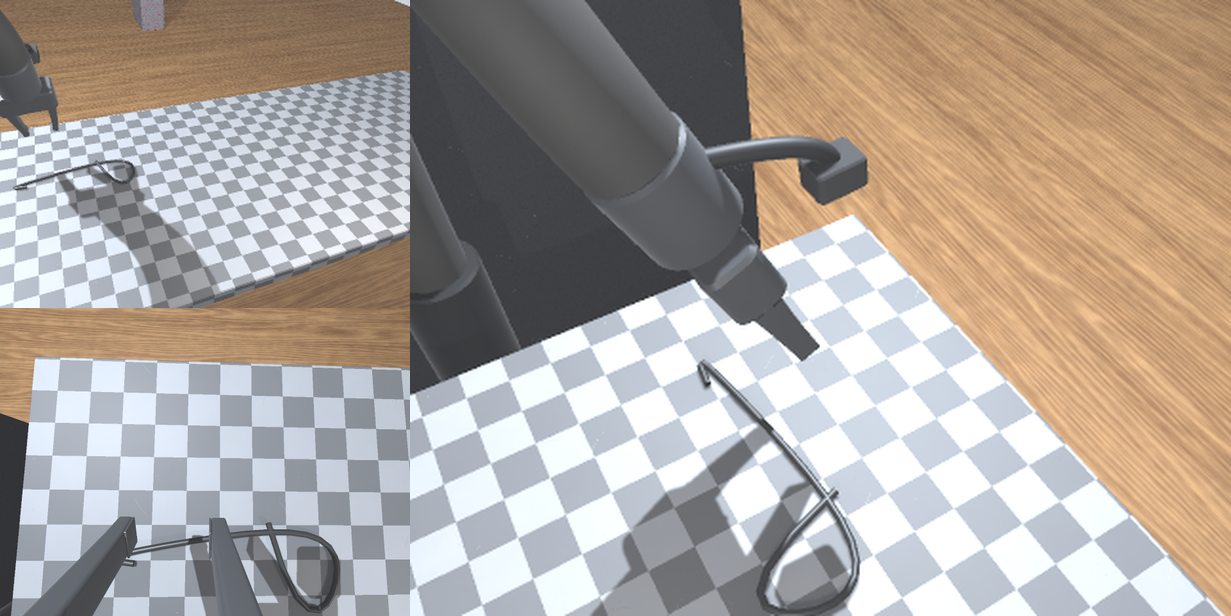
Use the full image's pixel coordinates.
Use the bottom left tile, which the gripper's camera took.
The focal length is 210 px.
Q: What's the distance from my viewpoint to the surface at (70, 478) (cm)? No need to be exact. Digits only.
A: 23
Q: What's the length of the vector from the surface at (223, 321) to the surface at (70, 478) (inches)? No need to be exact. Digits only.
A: 50
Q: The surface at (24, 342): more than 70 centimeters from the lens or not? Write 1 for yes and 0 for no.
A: 1
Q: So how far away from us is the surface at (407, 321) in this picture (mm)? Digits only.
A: 1209
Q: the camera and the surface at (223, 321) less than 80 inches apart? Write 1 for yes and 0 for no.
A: 1
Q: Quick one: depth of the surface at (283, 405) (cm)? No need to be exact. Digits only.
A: 25
